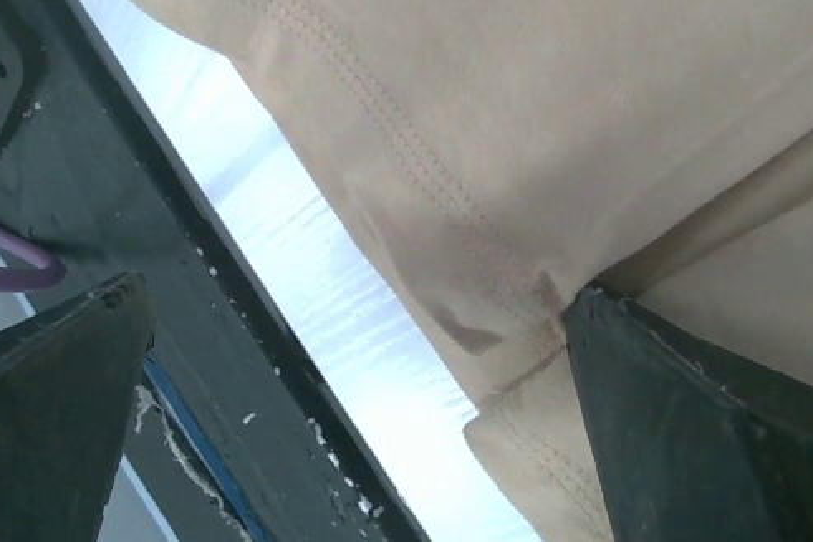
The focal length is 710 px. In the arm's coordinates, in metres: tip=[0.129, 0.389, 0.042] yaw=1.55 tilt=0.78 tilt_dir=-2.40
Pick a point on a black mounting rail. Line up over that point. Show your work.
Black mounting rail: at (108, 194)
Where the gripper would land: (407, 263)
Error right in the image ≈ -0.132 m
Error up in the image ≈ -0.011 m, after correcting for the viewing angle (in raw pixels, the point is above the landing spot)
Image right, in the arm's axes = (cos(yaw), sin(yaw)) = (cos(1.55), sin(1.55)) = (0.021, 1.000)
Image up, in the arm's axes = (-sin(yaw), cos(yaw)) = (-1.000, 0.021)
Move = error right × image right + error up × image up = -0.132 × (0.021, 1.000) + (-0.011) × (-1.000, 0.021) = (0.008, -0.132) m
Goal = tip + move = (0.129, 0.389) + (0.008, -0.132) = (0.137, 0.257) m
Length of the move = √(0.008² + (-0.132)²) = 0.132 m
Lined up already (within 0.02 m)? 0.132 ≥ 0.02, so no
